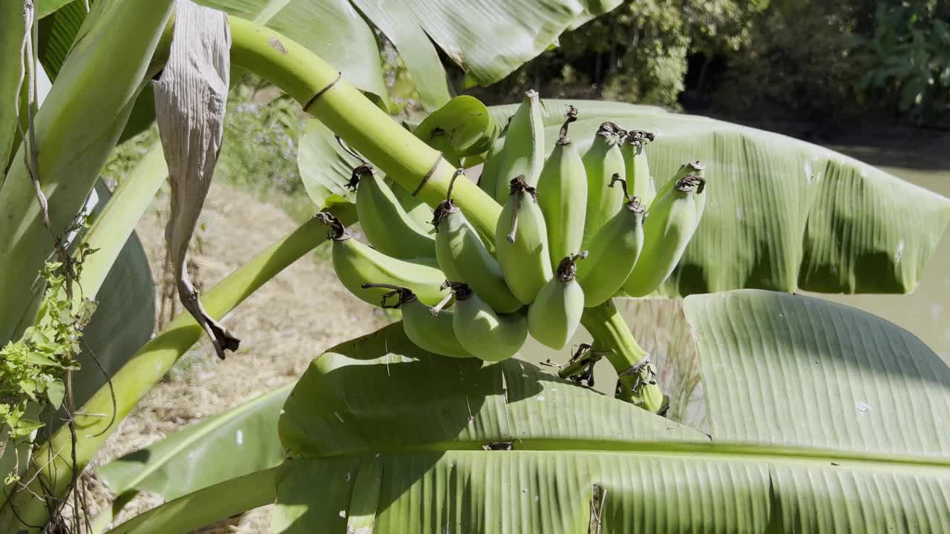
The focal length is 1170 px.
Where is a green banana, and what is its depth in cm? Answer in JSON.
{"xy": [564, 195], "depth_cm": 96.5}
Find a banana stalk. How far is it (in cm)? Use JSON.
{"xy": [623, 357], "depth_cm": 105.1}
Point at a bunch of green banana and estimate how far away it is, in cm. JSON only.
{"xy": [521, 239], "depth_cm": 92.0}
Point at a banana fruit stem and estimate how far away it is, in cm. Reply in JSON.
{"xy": [357, 119], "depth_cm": 94.2}
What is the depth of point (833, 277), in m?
1.31
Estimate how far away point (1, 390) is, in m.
0.98
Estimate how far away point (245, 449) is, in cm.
151.3
